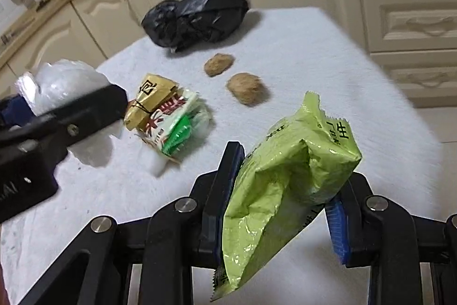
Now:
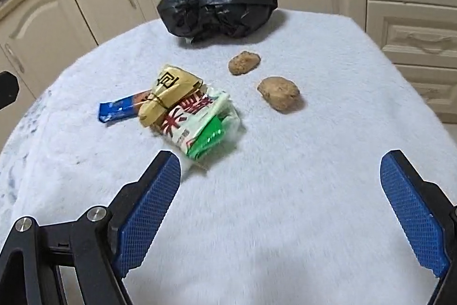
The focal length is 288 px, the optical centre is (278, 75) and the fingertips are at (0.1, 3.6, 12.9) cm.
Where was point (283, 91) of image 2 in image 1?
[245, 86]
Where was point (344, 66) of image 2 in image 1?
[310, 56]
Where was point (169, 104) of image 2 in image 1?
[151, 108]
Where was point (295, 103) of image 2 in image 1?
[260, 96]
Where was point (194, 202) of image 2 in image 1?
[167, 193]
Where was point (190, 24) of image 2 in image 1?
[170, 34]
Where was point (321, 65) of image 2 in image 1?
[290, 57]
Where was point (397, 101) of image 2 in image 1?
[359, 83]
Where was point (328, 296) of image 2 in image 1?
[283, 282]
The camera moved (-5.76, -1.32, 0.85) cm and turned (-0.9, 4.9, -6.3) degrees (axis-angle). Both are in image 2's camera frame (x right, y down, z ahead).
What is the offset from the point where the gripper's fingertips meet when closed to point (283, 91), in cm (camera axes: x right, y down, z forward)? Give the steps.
Match in image 1: (245, 86)
Lens distortion: small
With the camera's turn undone = (245, 86) rotated by (0.9, -4.9, 6.3) degrees = (219, 76)
Shift in x = 219 - 283 = -64 px
Pixels from centre = 219 - 278 = -59 px
Depth = (focal length · move right - pixels from centre · move ahead) / shift = (288 · (-5.76) - (-59) · 0.85) / (-64) = (-1658.88 - (-50.15)) / (-64) = -1608.73 / (-64) = 25.1 cm
Right of the camera = (x - centre x) · depth / focal length = (283 - 278) · 25.1 / 288 = 0.4 cm
Down from the camera = (y - centre y) · depth / focal length = (91 - 75) · 25.1 / 288 = 1.4 cm
From the fingertips = (right, down, depth) - fingertips = (0.4, 1.4, 25.1) - (0.1, 3.6, 12.9) = (0.3, -2.2, 12.2) cm
Between the fingers? no
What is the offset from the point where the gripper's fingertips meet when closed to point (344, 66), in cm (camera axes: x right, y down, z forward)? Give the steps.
Match in image 1: (310, 56)
Lens distortion: small
With the camera's turn undone = (310, 56) rotated by (0.9, -4.9, 6.3) degrees = (287, 54)
Shift in x = 287 - 344 = -57 px
Pixels from centre = 287 - 278 = 9 px
Depth = (focal length · move right - pixels from centre · move ahead) / shift = (288 · (-5.76) - 9 · 0.85) / (-57) = (-1658.88 - 7.65) / (-57) = -1666.53 / (-57) = 29.2 cm
Right of the camera = (x - centre x) · depth / focal length = (344 - 278) · 29.2 / 288 = 6.7 cm
Down from the camera = (y - centre y) · depth / focal length = (66 - 75) · 29.2 / 288 = -0.9 cm
From the fingertips = (right, down, depth) - fingertips = (6.7, -0.9, 29.2) - (0.1, 3.6, 12.9) = (6.6, -4.5, 16.3) cm
Between the fingers? no
